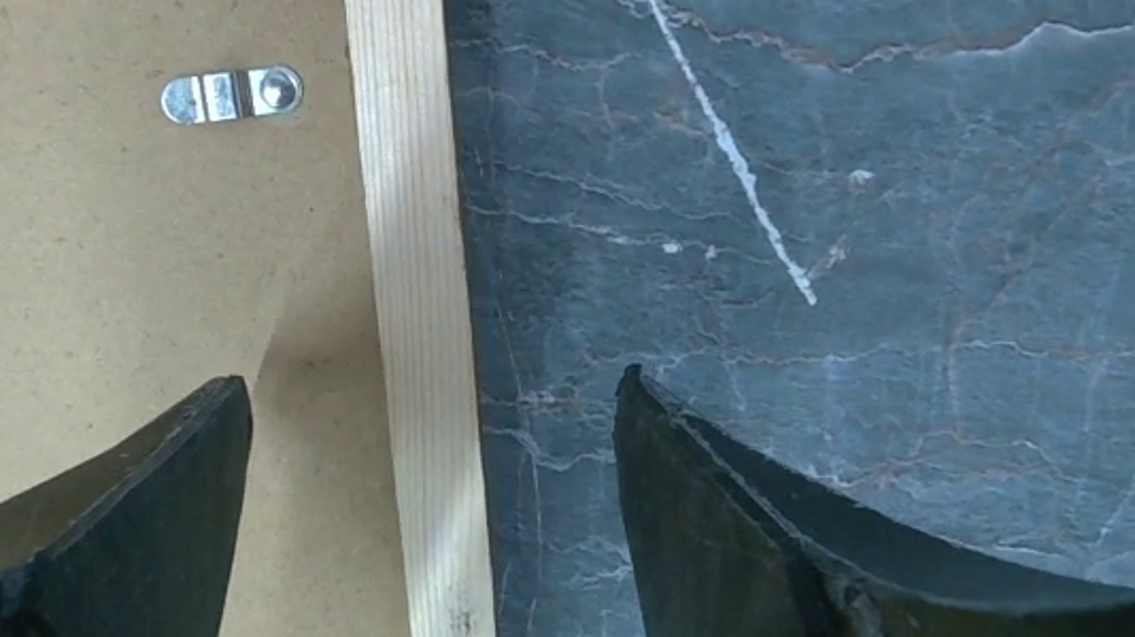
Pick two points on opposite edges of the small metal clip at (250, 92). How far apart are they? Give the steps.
Real span ≈ 2.5 cm
Edge pixels: (162, 103), (301, 86)
Span in pixels = √((301 - 162)² + (103 - 86)²) = 140 px
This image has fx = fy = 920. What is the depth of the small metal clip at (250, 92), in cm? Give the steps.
Distance = focal length × real span / span in pixels = 920 × 2.5 / 140 = 16.4 cm
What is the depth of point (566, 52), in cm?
15.8
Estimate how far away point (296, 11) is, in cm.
15.7
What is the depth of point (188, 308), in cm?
16.8
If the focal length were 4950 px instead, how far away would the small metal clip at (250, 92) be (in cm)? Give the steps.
Distance = focal length × real span / span in pixels = 4950 × 2.5 / 140 = 88.4 cm
